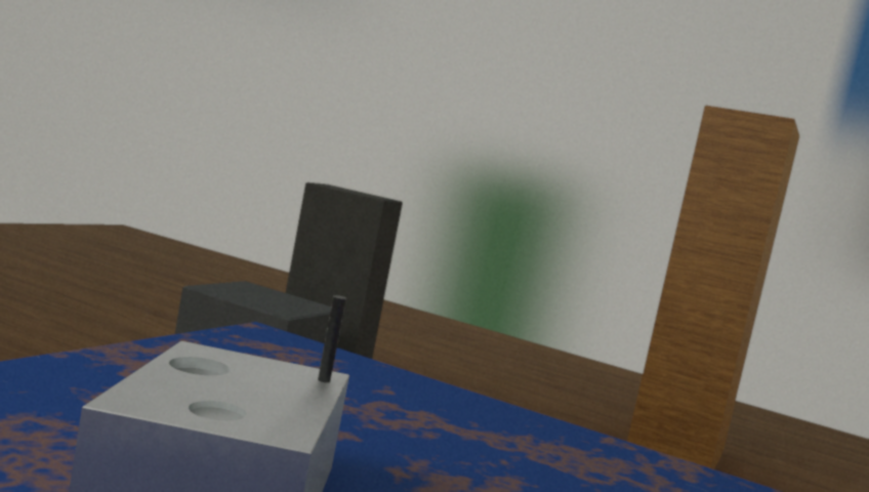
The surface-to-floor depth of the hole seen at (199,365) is 0.7 cm.
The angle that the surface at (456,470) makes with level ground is 0 deg.
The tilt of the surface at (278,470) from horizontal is 90 deg.
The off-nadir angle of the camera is 84 deg.
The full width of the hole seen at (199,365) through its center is 3.4 cm.
